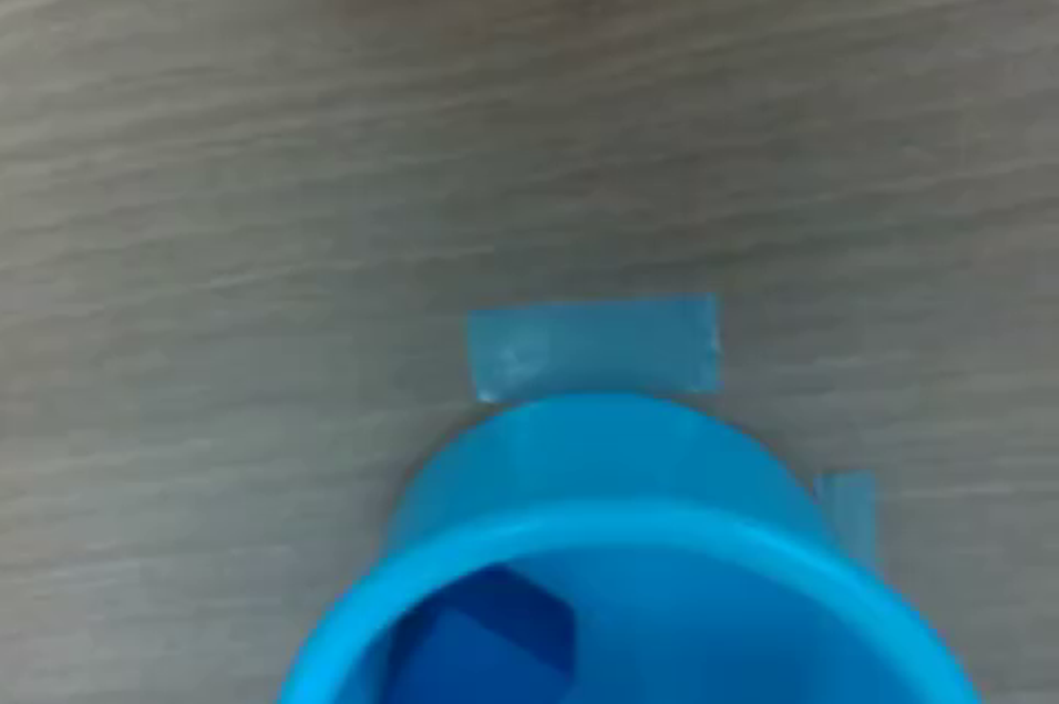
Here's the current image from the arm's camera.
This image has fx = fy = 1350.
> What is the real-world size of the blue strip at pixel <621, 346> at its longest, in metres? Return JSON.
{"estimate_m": 0.044}
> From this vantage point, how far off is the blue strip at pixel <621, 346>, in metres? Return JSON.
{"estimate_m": 0.242}
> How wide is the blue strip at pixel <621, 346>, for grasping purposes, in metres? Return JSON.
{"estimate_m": 0.015}
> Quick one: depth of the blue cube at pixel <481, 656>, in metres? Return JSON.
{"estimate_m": 0.233}
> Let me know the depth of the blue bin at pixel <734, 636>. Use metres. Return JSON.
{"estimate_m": 0.251}
